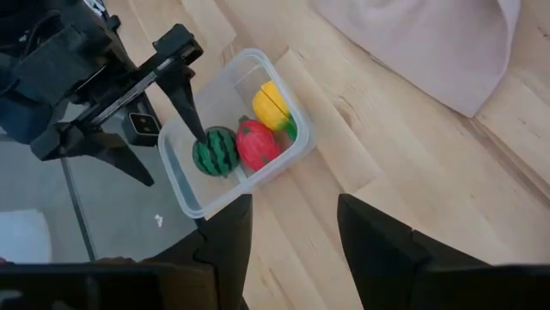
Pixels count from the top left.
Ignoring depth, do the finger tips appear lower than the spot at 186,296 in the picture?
No.
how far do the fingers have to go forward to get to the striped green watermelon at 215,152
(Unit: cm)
Around 21.9 centimetres to go.
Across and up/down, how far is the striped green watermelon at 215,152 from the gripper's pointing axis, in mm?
You'd move 81 millimetres to the left and 57 millimetres down.
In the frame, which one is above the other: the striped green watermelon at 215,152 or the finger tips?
The striped green watermelon at 215,152 appears above the finger tips in the frame.
